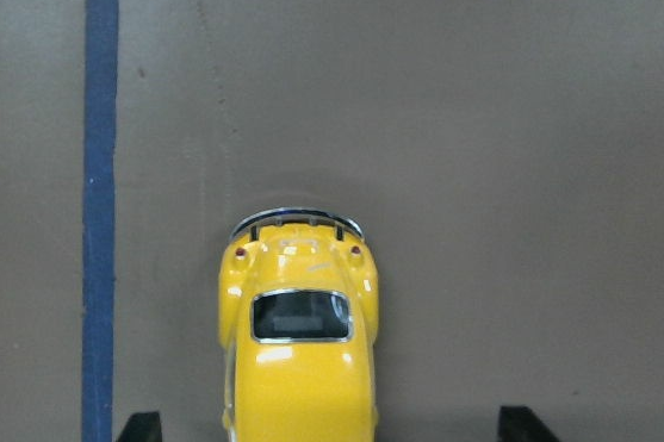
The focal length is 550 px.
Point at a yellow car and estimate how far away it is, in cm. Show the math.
Pixel: (297, 276)
Endpoints: (227, 358), (372, 357)
Size in pixels = sqrt((372 - 227)^2 + (358 - 357)^2) = 145 px
True size: about 4.1 cm
Distance from the camera = focal length * true size / size in pixels = 550 * 4.1 / 145 = 15.6 cm
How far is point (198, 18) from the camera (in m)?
0.172
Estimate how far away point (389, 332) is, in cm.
18.3
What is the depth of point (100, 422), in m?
0.184
